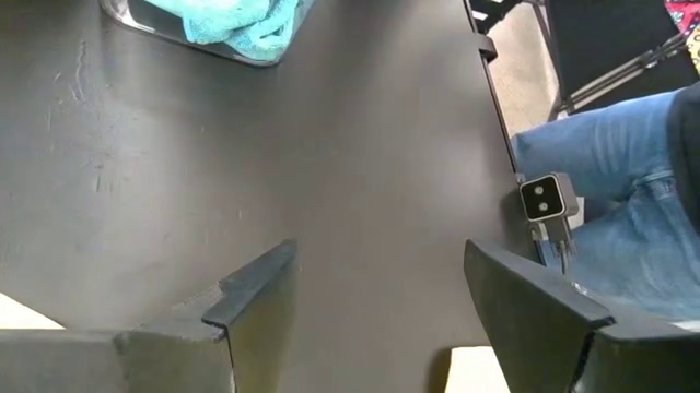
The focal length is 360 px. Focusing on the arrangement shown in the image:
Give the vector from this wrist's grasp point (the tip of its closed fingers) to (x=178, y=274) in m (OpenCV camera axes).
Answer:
(-0.127, 0.031, 0.128)

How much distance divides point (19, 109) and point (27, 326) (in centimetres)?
14.0

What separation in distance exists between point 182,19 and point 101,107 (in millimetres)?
100

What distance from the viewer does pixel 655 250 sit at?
0.733 m

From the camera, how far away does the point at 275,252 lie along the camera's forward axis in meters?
0.092

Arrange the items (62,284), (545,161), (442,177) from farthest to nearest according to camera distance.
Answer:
(545,161) → (442,177) → (62,284)

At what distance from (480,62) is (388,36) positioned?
0.134 meters

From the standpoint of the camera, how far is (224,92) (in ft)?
0.963

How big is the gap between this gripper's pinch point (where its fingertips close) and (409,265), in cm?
21.1

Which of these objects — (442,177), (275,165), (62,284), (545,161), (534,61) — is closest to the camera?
(62,284)

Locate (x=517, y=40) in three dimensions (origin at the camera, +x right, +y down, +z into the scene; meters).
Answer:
(0.967, -0.935, 2.060)

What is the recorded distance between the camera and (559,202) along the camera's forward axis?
1.176ft

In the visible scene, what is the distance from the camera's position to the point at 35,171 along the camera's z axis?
223 mm

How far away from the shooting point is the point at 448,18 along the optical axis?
17.95 inches

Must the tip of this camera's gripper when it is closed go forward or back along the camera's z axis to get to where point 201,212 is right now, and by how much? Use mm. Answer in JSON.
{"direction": "forward", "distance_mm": 146}

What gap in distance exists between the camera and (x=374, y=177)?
327 millimetres

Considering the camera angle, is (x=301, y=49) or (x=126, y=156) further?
(x=301, y=49)

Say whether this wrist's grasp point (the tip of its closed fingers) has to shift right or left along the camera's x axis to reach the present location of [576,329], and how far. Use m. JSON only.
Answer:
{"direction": "right", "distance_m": 0.029}

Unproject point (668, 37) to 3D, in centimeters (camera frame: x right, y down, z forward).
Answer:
(139.4, -71.9, 155.0)

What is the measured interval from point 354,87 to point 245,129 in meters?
0.122

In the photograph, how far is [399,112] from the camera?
36.6 centimetres

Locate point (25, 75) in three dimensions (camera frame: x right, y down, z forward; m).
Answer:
(-0.222, -0.084, 0.238)

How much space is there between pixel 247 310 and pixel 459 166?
344 mm

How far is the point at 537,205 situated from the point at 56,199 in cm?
41.6

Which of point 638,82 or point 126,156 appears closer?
point 126,156

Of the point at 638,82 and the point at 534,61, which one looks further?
the point at 534,61

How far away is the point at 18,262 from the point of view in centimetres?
20.6
